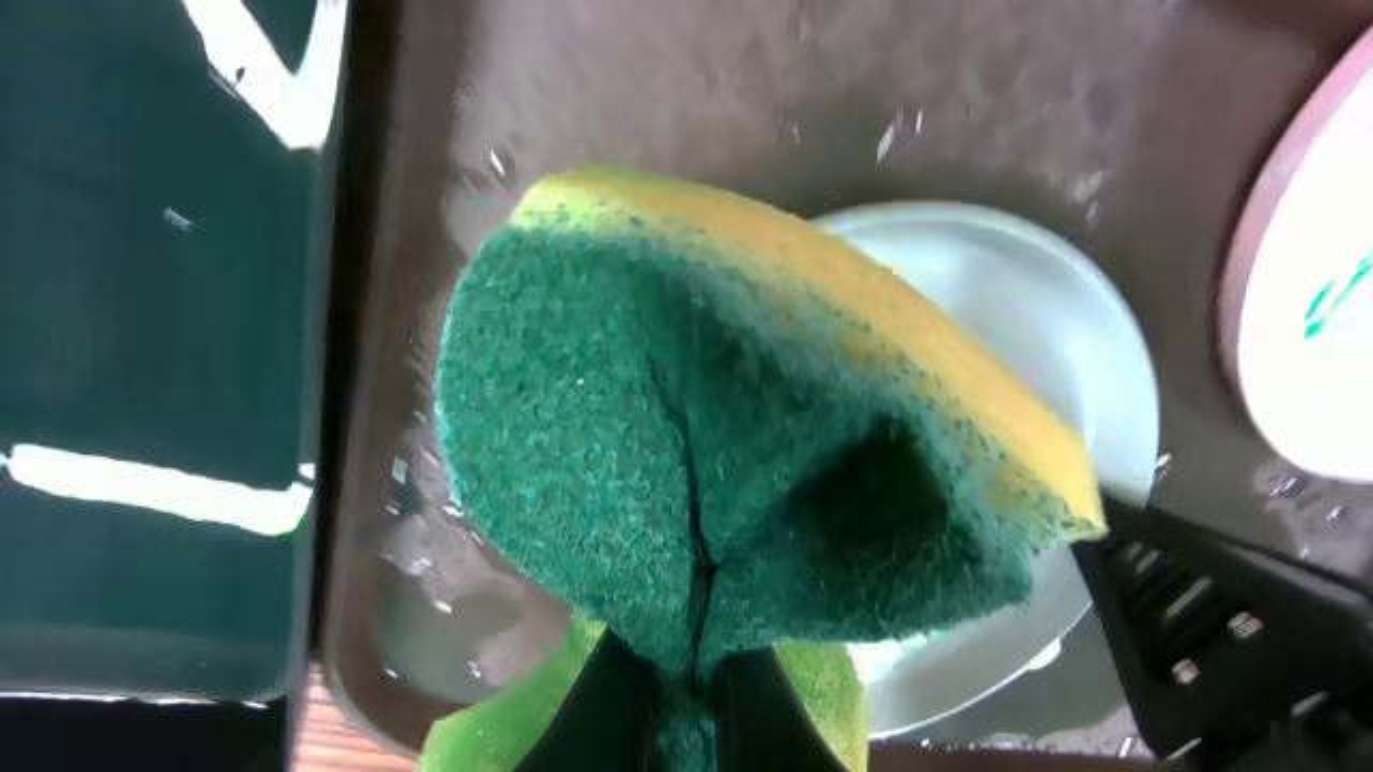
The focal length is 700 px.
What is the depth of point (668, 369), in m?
0.07
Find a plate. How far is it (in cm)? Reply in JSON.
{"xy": [1026, 297], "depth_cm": 21.9}
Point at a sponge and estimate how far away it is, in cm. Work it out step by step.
Position in the image: (760, 464)
Edge pixels: (539, 185), (902, 633)
Size in the image = √((902 − 539)² + (633 − 185)²) = 577 px
Physical size ≈ 6.3 cm
Distance = focal length × physical size / size in the image = 700 × 6.3 / 577 = 7.6 cm
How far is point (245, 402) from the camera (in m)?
0.19
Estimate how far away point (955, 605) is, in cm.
7.2
